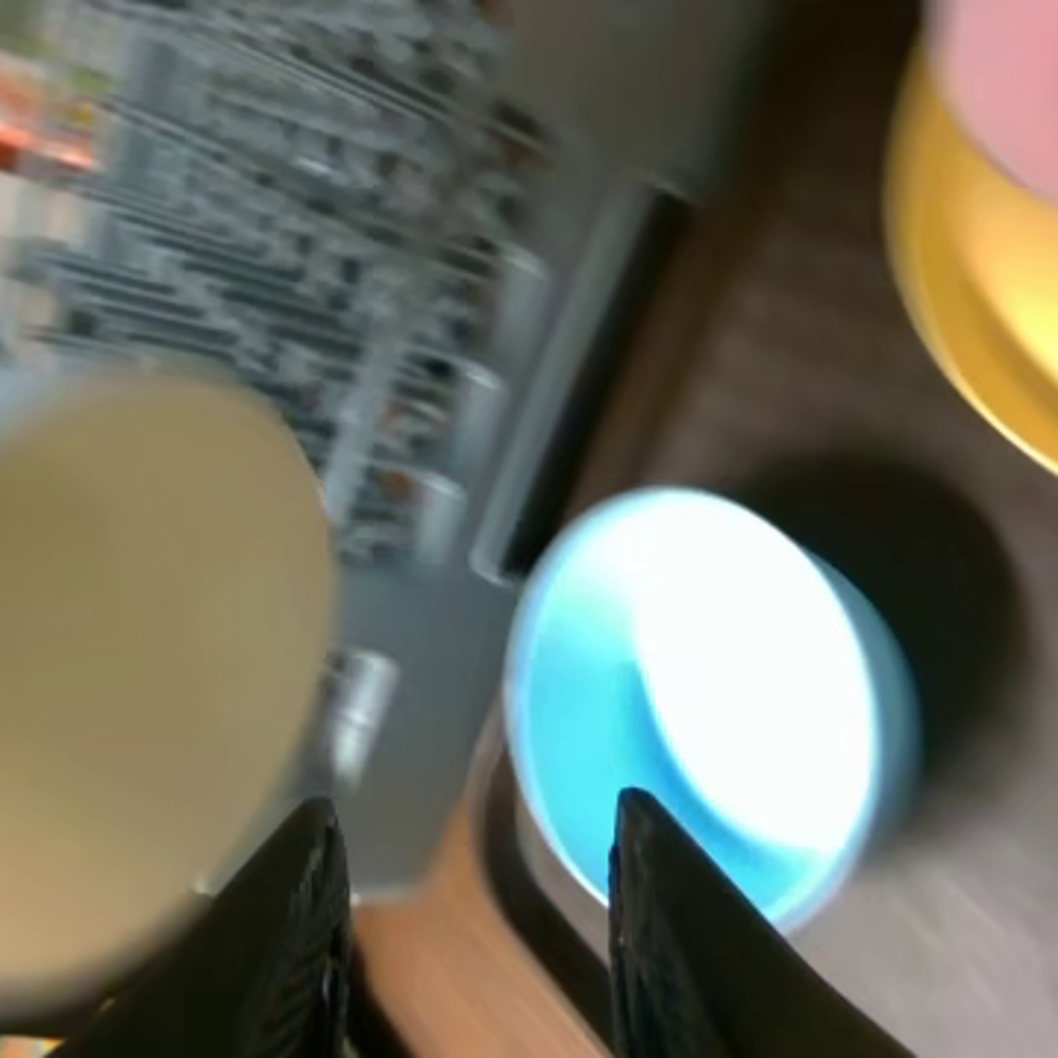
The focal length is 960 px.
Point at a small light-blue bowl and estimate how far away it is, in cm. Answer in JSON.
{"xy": [706, 662], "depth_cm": 30.4}
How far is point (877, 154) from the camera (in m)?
0.275
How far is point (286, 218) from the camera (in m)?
0.520
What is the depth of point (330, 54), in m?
0.495
